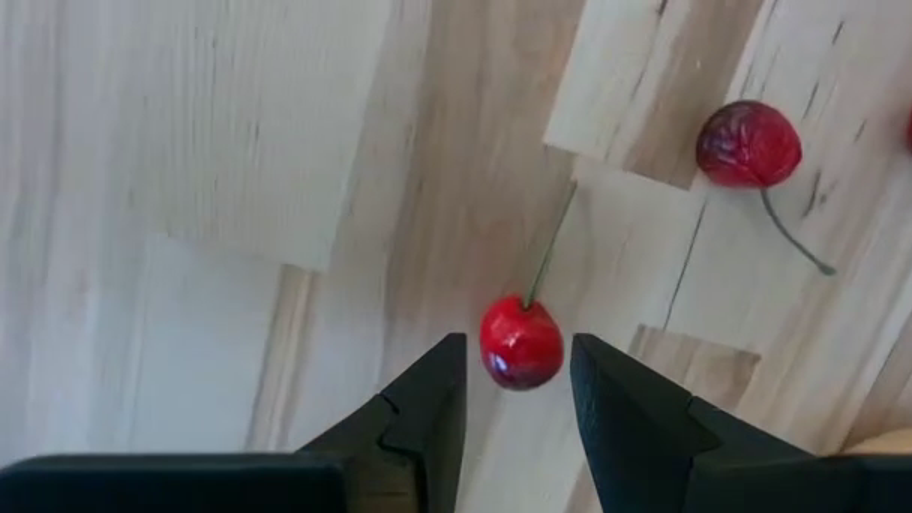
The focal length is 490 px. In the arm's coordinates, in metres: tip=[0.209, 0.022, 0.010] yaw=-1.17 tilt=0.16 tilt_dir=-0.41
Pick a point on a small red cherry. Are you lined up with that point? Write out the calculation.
Small red cherry: pixel (521, 344)
Where the gripper would land: (525, 353)
Gap right in the picture ≈ -0.001 m
Gap up in the picture ≈ 0.003 m
Picture right, in the arm's axes = (cos(yaw), sin(yaw)) = (cos(-1.17), sin(-1.17)) = (0.390, -0.921)
Picture up, in the arm's axes = (-sin(yaw), cos(yaw)) = (0.921, 0.390)
Move = gap right × picture right + gap up × picture up = -0.001 × (0.390, -0.921) + 0.003 × (0.921, 0.390) = (0.002, 0.002) m
Target = tip + move = (0.209, 0.022) + (0.002, 0.002) = (0.211, 0.024) m
Distance to move = √(0.002² + 0.002²) = 0.003 m
Lined up (within 0.02 m)? 0.003 < 0.02, so yes
